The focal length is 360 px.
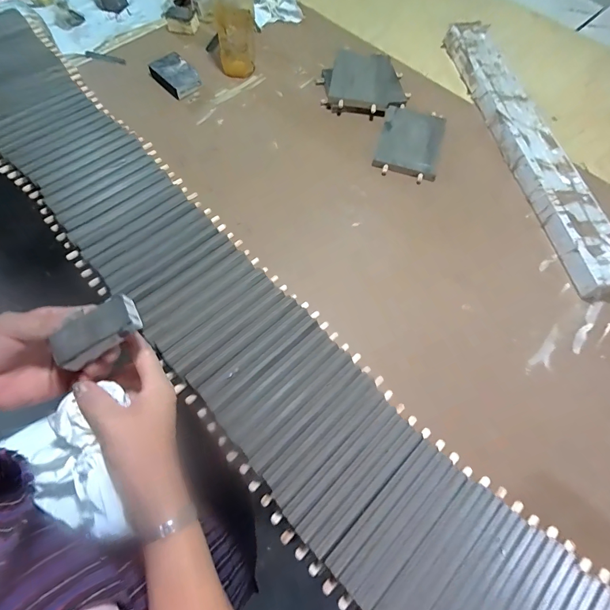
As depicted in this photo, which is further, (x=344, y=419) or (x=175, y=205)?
(x=175, y=205)

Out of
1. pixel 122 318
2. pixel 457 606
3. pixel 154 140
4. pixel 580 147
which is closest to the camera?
pixel 122 318

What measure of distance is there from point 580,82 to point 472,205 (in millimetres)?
485

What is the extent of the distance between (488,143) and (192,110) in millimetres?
589

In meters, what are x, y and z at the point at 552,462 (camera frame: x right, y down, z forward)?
(0.323, 0.206, 0.494)

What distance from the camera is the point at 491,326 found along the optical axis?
0.557 meters

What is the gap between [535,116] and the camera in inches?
27.70

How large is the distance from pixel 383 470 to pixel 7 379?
35.3 centimetres

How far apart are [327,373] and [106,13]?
1.031 m

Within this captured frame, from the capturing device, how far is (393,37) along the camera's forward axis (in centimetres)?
82.5

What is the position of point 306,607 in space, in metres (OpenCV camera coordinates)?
(0.000, 0.984, 1.189)

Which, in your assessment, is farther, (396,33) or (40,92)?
(396,33)

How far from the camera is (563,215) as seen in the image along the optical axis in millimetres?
609

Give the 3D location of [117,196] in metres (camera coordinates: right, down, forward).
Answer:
(-0.265, -0.153, 0.490)

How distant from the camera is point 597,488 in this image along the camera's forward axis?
0.475m

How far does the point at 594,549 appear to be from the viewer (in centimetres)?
43.9

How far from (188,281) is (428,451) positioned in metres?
0.334

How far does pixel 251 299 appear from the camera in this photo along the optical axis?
0.438 m

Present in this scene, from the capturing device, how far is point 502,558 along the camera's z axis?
0.345 m

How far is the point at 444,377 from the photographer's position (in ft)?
1.824

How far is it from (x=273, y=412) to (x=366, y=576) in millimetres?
167

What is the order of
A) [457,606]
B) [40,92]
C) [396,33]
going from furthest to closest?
[396,33], [40,92], [457,606]
